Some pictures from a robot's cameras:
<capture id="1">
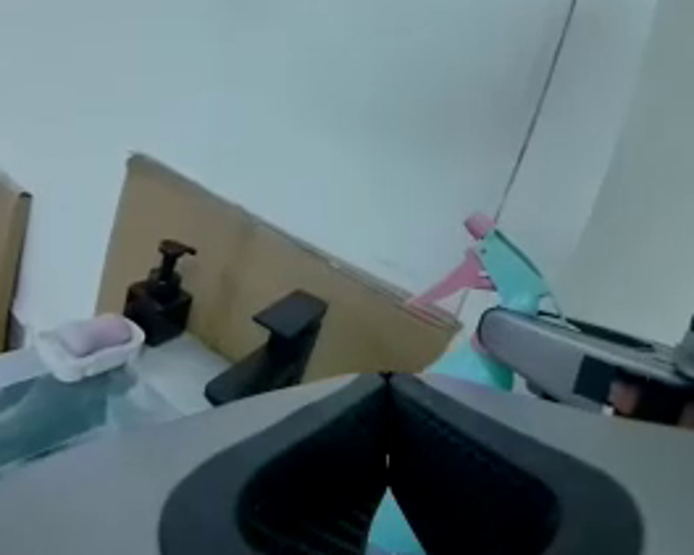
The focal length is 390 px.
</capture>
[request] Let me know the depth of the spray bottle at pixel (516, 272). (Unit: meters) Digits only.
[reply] 0.22
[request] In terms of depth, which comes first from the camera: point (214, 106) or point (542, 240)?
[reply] point (542, 240)
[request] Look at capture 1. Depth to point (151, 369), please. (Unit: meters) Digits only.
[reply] 0.49
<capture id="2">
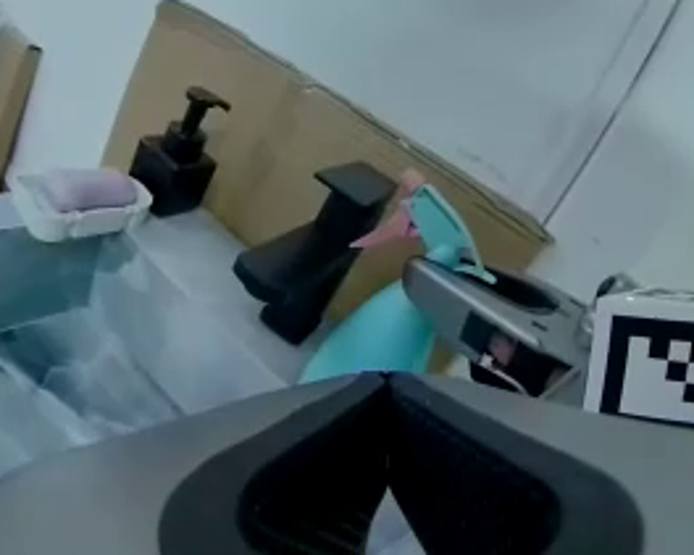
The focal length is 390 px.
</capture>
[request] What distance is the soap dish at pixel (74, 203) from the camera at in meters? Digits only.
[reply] 0.32
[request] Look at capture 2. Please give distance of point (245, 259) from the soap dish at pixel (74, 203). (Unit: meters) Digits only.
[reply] 0.21
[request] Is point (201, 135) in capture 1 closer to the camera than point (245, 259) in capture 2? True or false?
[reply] false
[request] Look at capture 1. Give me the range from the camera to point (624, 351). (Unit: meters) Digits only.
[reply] 0.17
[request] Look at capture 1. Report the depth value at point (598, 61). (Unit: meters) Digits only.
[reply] 0.36
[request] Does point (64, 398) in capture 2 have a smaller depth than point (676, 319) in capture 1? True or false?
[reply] true
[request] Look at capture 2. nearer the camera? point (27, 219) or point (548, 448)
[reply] point (548, 448)
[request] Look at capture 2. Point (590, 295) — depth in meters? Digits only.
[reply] 0.35
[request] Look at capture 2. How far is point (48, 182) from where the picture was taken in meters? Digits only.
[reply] 0.31
